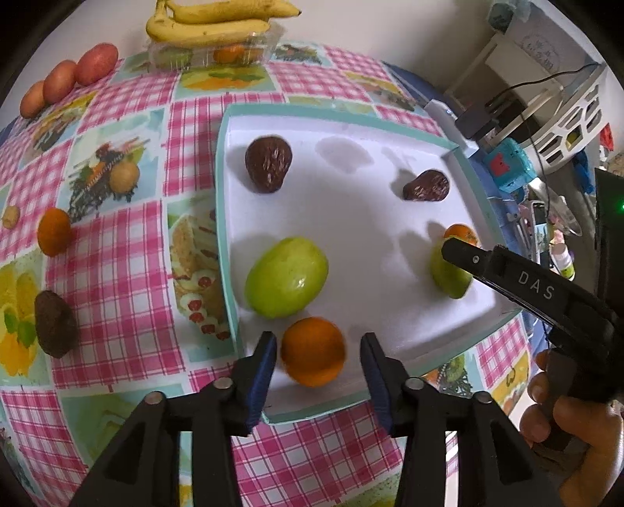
the orange @ column 313, row 351 distance from viewpoint ... 11.6cm
the spot at pixel column 116, row 338-to-spot at pixel column 256, row 100 depth gap ... 8.3cm
closer to viewer the spot at pixel column 414, row 412 vs the green apple @ column 286, row 278 ... The spot at pixel column 414, row 412
depth of the spot at pixel column 369, row 310 ... 16.9cm
distance camera to the spot at pixel column 301, row 201 ... 17.7cm
estimated depth of the spot at pixel column 495, row 142 ... 40.0cm
camera range to the spot at pixel column 411, row 350 ... 17.1cm
